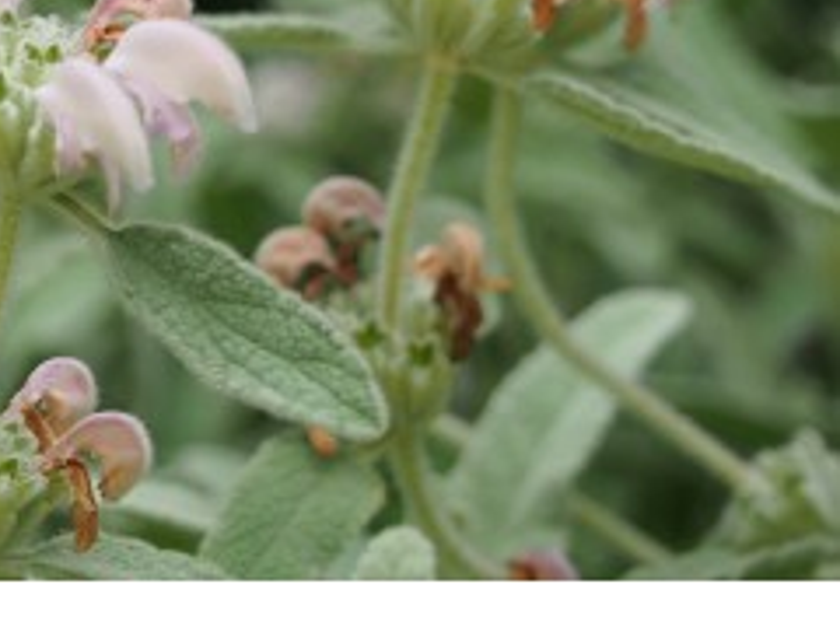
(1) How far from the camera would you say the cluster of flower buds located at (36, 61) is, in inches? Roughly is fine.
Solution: 20 in
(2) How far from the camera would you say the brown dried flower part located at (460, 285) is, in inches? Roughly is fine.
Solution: 23 in
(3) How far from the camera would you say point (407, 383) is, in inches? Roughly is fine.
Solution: 23 in
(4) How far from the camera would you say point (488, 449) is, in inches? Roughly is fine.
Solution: 25 in
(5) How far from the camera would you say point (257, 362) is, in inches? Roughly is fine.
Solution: 20 in
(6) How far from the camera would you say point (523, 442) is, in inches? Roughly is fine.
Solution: 25 in
